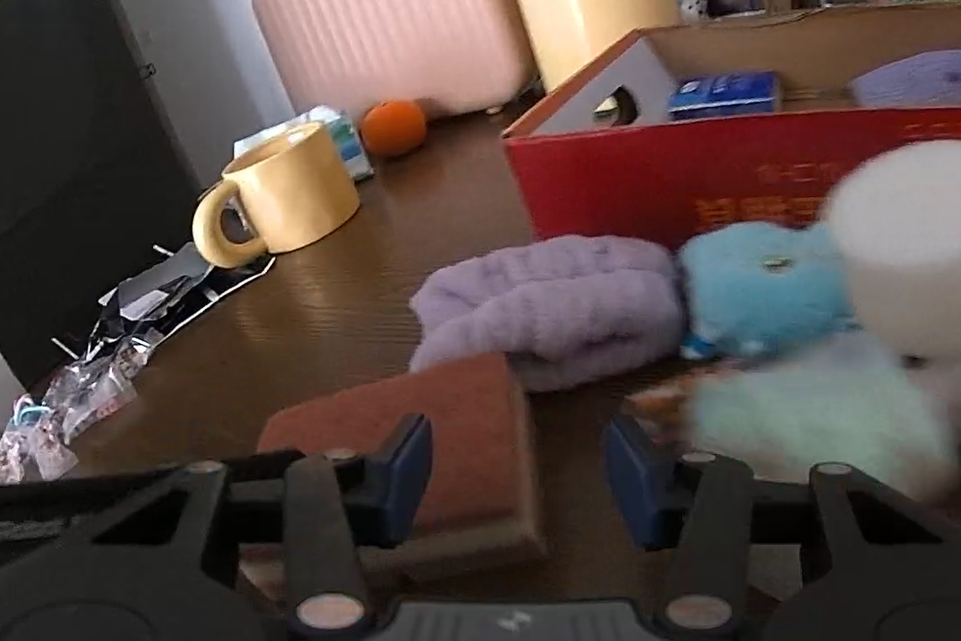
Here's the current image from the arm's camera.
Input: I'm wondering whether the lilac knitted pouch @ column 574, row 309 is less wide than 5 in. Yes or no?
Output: Yes.
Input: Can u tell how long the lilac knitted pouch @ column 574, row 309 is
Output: 3.9 in.
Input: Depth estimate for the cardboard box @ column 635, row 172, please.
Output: 10.6 in.
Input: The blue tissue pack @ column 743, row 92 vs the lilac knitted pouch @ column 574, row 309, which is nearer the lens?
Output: The lilac knitted pouch.
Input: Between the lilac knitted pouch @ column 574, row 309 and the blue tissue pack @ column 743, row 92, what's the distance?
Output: 10.1 in.
